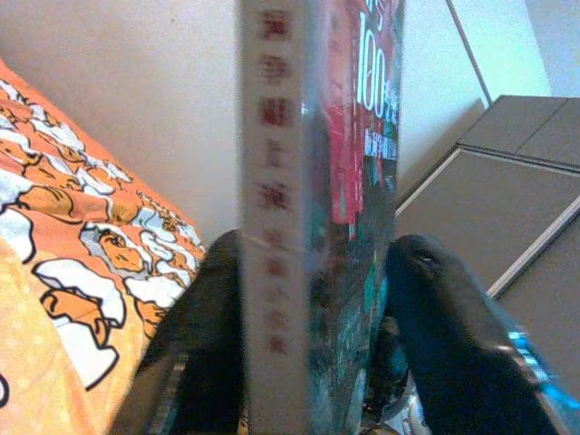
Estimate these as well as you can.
nearer of the spot at (121, 299) and the spot at (67, 301) ... The spot at (67, 301).
viewer distance to the spot at (62, 168) ... 84.1 cm.
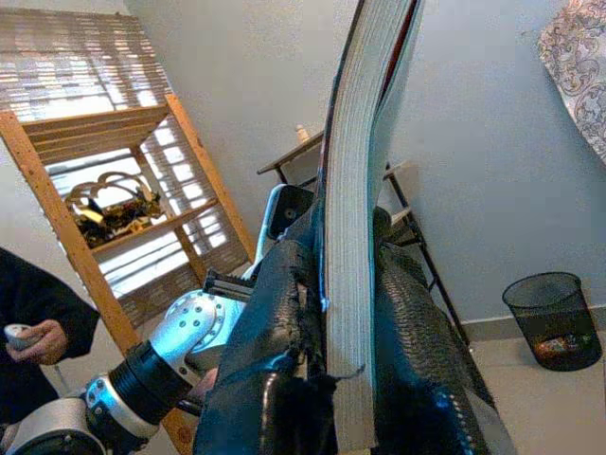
nearer of the spot at (375, 121) and the spot at (543, 22) ... The spot at (375, 121).
viewer distance to the spot at (355, 200) ... 6.8 cm.
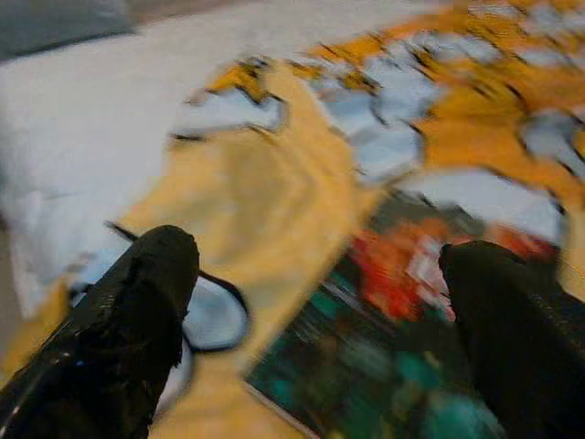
nearer of the spot at (477, 219) and the spot at (427, 101) ... The spot at (477, 219).
viewer distance to the spot at (385, 176) ... 36.8 cm.
